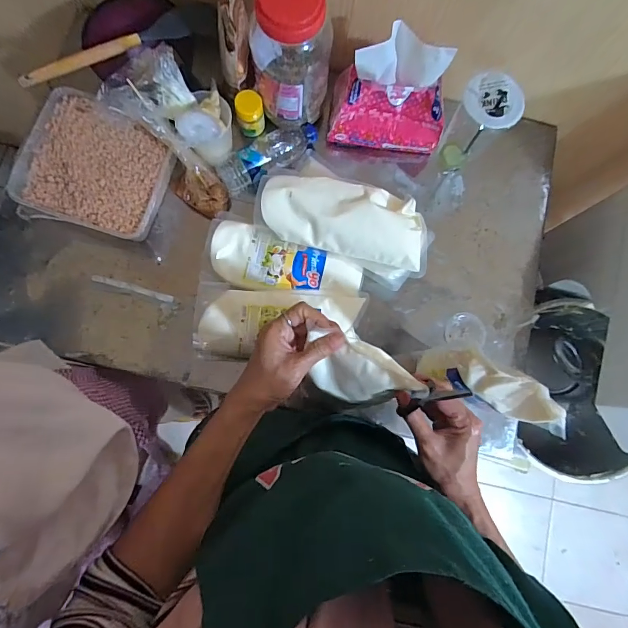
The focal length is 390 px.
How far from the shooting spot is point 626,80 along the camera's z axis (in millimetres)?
626

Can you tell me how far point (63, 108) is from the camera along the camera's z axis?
600mm

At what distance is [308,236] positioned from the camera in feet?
1.936

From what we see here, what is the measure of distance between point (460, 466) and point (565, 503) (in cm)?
122.4

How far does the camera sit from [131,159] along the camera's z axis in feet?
1.959

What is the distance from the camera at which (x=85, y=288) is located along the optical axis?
630mm

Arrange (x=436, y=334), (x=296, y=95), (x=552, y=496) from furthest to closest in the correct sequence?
(x=552, y=496) > (x=436, y=334) > (x=296, y=95)

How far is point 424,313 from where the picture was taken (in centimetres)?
66.9

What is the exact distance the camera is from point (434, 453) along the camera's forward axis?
1.277ft

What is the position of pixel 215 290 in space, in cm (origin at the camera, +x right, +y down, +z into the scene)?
(-15.1, -3.6, 60.4)

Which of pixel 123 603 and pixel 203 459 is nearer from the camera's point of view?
pixel 123 603

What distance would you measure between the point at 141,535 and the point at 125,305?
394 mm

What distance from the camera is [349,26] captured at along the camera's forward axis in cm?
61.6

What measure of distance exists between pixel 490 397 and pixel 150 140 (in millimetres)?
597

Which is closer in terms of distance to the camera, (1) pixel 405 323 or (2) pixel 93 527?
(2) pixel 93 527

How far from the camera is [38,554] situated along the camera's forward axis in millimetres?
276

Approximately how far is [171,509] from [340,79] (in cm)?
67.5

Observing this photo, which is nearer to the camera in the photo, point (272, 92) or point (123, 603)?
point (123, 603)

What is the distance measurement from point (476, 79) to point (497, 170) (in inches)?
7.22

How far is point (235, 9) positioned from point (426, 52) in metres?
0.275

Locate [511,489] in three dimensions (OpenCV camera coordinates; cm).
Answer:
(66.9, 59.5, 133.7)

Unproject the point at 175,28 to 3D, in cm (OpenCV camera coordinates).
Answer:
(-21.2, -43.7, 60.4)

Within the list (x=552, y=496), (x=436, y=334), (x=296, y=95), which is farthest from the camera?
(x=552, y=496)
